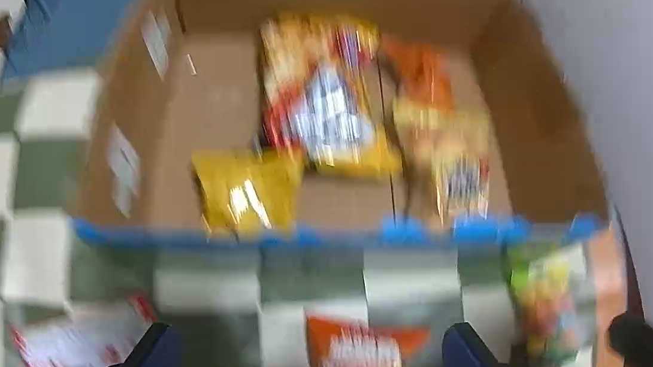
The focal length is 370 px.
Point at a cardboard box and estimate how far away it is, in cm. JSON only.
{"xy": [181, 66], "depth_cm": 30.1}
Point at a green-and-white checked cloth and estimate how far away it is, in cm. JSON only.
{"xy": [1, 196], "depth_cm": 23.6}
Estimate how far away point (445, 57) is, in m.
0.339
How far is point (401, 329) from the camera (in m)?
0.249
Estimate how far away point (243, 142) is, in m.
0.286
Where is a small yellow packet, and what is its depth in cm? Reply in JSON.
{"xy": [247, 191], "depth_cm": 24.0}
